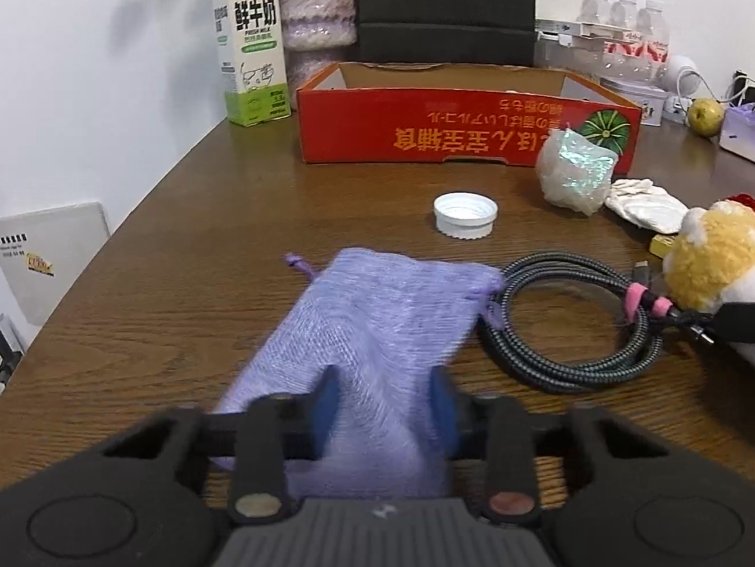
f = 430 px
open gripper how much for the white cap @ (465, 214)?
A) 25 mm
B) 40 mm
B)
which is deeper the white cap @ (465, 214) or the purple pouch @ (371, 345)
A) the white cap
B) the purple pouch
A)
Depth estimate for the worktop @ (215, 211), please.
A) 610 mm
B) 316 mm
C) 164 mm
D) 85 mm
B)
